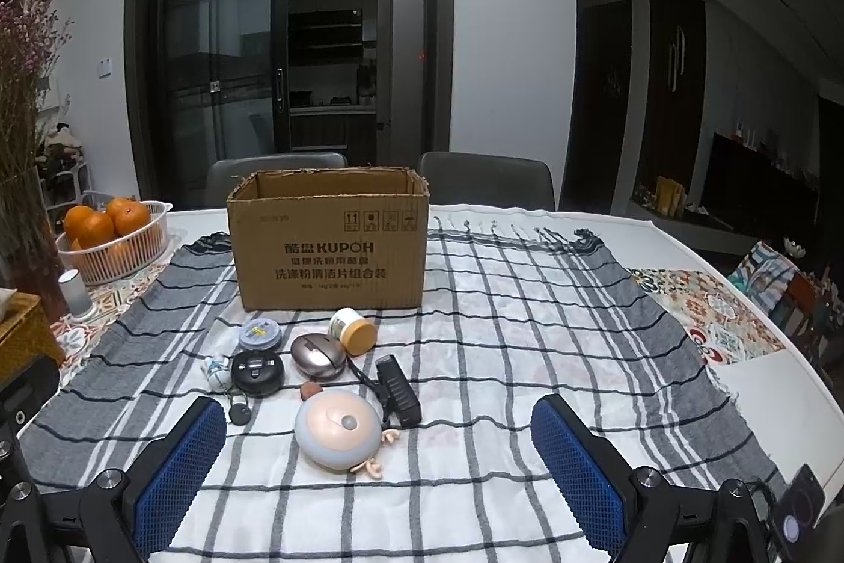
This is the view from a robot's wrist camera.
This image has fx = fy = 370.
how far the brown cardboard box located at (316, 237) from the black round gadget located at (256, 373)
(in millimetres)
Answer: 165 millimetres.
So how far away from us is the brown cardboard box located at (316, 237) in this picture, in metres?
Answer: 0.413 metres.
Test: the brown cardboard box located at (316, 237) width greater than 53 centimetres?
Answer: No.
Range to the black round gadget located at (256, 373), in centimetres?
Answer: 33.8 centimetres.
